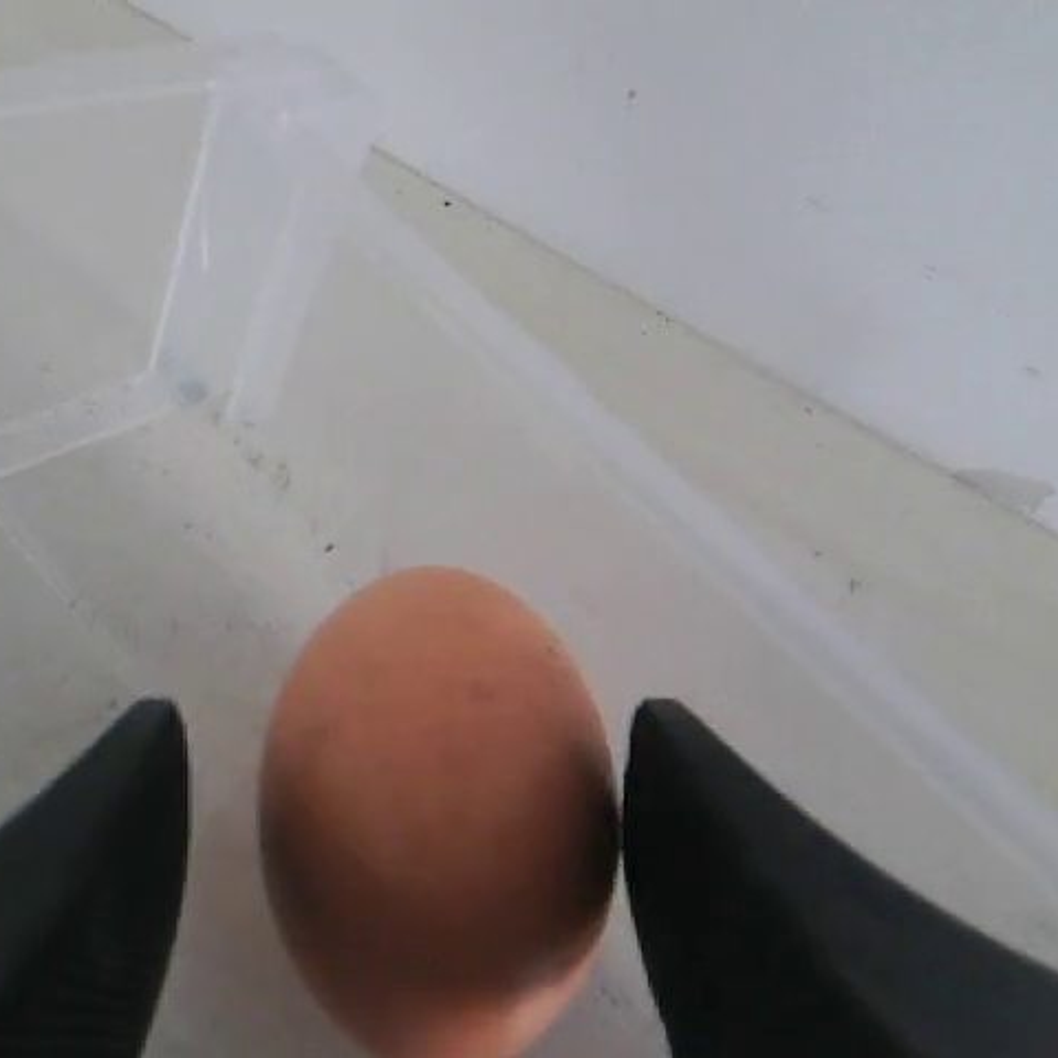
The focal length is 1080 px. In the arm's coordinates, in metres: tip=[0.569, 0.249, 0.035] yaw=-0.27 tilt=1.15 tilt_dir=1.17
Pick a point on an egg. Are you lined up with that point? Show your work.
Egg: at (439, 838)
Where the gripper would land if it went straight down: (419, 771)
Gap right in the picture ≈ 0.000 m
Gap up in the picture ≈ -0.009 m
Picture right, in the arm's axes = (cos(yaw), sin(yaw)) = (cos(-0.27), sin(-0.27)) = (0.964, -0.267)
Picture up, in the arm's axes = (-sin(yaw), cos(yaw)) = (0.267, 0.964)
Move = gap right × picture right + gap up × picture up = 0.000 × (0.964, -0.267) + (-0.009) × (0.267, 0.964) = (-0.002, -0.009) m
New position = tip + move = (0.569, 0.249) + (-0.002, -0.009) = (0.567, 0.240) m
Length of the move = √((-0.002)² + (-0.009)²) = 0.009 m
Lined up (within 0.02 m)? 0.009 < 0.02, so yes
